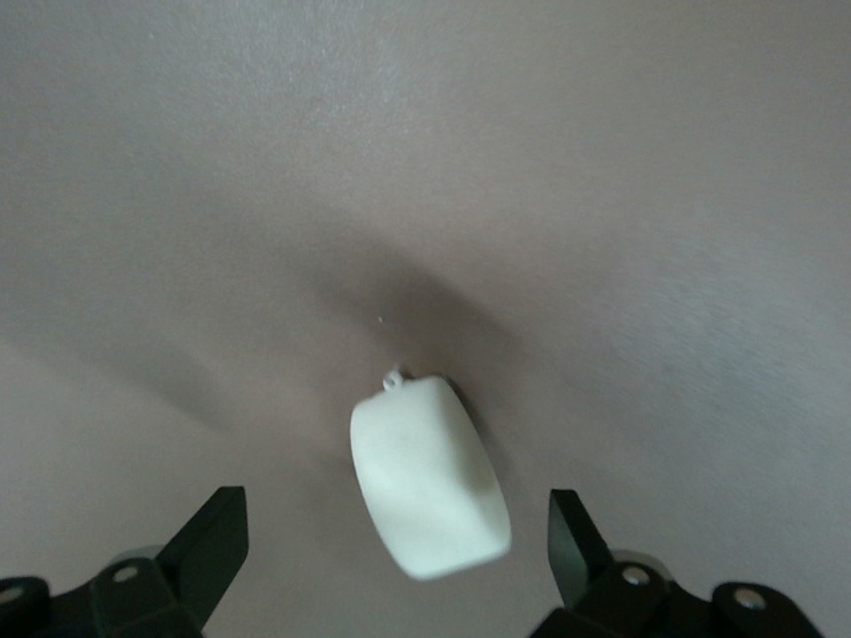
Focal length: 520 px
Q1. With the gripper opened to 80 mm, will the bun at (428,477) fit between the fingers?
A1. Yes.

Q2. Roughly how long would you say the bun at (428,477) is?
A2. 69 mm.

